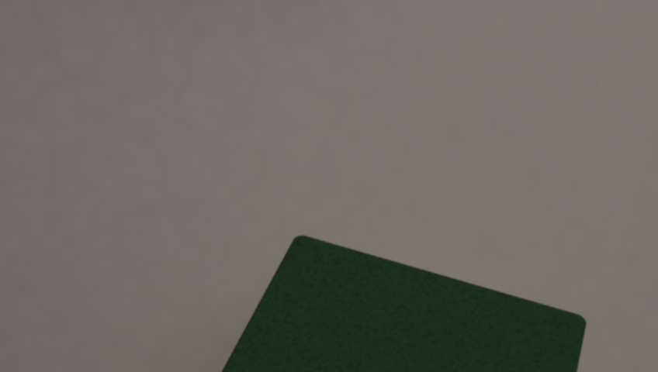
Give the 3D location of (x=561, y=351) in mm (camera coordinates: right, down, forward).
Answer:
(67, 47, 246)

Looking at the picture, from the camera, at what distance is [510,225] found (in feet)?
1.092

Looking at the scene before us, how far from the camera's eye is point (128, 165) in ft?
1.162

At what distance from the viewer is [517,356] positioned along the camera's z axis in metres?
0.245

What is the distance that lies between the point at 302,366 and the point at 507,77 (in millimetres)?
208

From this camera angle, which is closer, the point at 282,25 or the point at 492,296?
the point at 492,296

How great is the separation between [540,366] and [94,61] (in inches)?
10.20

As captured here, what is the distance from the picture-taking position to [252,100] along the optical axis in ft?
1.264

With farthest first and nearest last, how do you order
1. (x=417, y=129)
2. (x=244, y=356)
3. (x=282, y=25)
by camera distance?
(x=282, y=25), (x=417, y=129), (x=244, y=356)

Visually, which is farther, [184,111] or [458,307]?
[184,111]

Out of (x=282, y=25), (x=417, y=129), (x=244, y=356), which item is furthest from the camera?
(x=282, y=25)

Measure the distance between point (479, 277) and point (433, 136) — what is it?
7.9cm

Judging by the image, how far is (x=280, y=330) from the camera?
250 millimetres

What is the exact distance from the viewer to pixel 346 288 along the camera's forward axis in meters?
0.262

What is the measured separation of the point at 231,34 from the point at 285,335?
0.212m

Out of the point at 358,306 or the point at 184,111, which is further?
the point at 184,111

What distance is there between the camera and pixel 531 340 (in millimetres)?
249

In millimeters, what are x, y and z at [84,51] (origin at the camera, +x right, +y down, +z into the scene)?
(-117, -64, 410)

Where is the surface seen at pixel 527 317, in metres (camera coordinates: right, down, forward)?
(0.059, 0.039, 0.255)

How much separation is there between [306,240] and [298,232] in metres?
0.054

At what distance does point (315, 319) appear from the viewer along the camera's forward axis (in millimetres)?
253

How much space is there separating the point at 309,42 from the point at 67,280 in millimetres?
172

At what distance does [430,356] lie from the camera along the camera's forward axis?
24.4 centimetres
